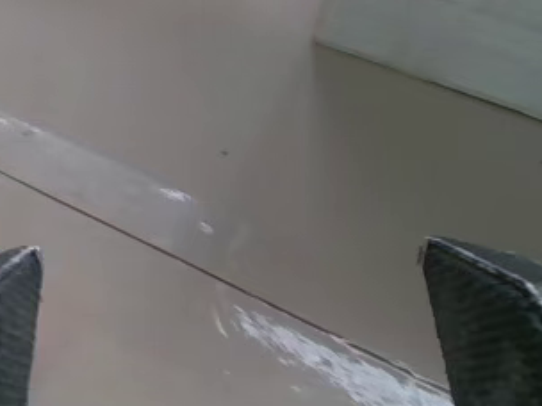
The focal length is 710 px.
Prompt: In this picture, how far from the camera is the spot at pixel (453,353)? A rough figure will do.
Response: 97 mm

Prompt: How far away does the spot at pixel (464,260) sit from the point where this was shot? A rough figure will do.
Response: 94 mm

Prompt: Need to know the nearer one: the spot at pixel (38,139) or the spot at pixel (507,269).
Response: the spot at pixel (507,269)

